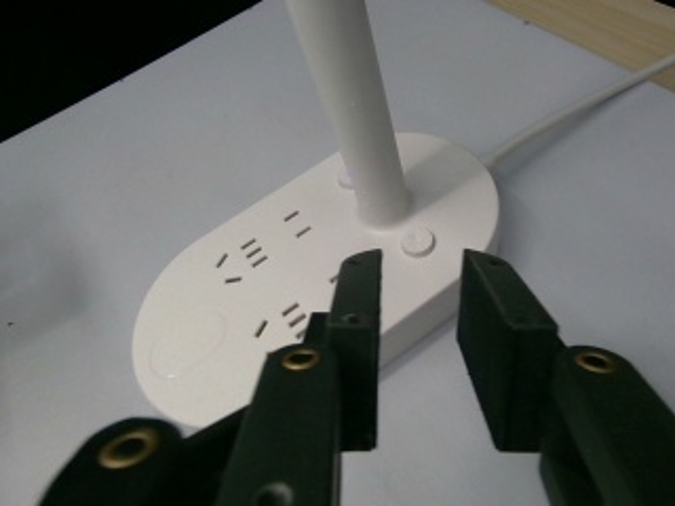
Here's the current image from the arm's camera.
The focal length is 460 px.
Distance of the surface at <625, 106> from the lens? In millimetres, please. Around 245 mm.
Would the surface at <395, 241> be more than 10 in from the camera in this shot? no
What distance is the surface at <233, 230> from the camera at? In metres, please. 0.231 m from the camera.
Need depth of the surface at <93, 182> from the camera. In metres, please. Its depth is about 0.335 m.
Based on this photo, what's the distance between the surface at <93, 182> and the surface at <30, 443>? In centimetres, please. Looks like 17.6 cm.
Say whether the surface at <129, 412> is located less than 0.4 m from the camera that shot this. yes
